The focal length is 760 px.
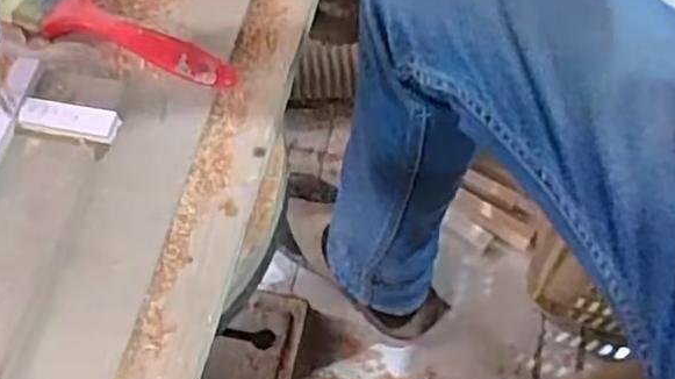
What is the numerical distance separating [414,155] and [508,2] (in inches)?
6.81

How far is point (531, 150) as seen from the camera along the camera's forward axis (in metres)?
0.47

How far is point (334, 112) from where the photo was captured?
40.36 inches

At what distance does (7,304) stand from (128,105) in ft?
0.45

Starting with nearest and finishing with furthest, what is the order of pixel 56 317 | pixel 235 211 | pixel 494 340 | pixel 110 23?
1. pixel 56 317
2. pixel 235 211
3. pixel 110 23
4. pixel 494 340

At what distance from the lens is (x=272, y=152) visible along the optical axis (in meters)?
0.45

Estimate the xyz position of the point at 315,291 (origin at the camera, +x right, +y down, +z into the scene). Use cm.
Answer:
(-2.7, 12.1, 89.1)

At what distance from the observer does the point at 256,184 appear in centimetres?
43.0

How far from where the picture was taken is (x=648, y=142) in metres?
0.44

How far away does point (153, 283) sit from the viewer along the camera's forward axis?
394 mm

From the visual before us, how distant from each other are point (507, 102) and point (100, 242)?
25.3 centimetres

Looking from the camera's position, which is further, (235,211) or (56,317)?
(235,211)

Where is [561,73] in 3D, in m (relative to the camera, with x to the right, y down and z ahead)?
(0.131, -0.067, 0.450)

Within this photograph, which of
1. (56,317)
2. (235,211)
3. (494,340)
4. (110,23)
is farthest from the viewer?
(494,340)

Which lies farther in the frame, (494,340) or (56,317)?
(494,340)

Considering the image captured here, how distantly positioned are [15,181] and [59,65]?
8.9cm

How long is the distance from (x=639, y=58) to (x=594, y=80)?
2.6 centimetres

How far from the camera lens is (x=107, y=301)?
0.38 metres

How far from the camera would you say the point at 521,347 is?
861 millimetres

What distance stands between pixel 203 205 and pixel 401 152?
22.3cm

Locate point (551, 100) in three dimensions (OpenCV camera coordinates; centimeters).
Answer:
(12.6, -5.2, 45.6)

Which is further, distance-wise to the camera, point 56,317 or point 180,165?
point 180,165

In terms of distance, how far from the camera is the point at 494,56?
458 mm
